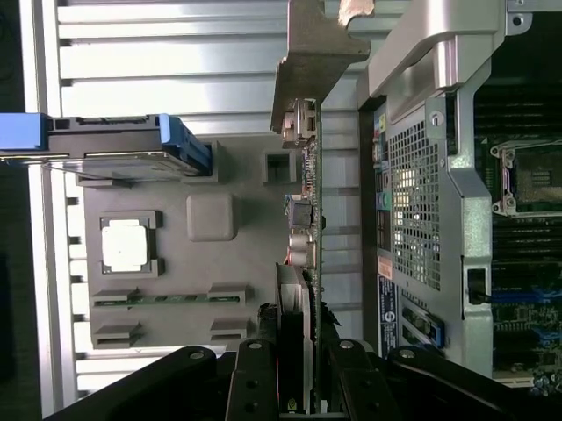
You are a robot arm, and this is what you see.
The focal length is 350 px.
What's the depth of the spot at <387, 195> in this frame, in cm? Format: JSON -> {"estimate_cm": 30.6}
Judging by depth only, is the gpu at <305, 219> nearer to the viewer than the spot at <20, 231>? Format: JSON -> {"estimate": true}
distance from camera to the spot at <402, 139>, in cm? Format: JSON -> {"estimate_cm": 26.9}
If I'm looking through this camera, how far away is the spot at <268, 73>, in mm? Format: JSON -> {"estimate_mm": 350}
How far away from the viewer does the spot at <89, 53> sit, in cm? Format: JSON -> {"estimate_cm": 34.8}
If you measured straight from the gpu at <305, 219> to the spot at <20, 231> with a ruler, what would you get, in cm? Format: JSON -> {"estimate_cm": 142.3}
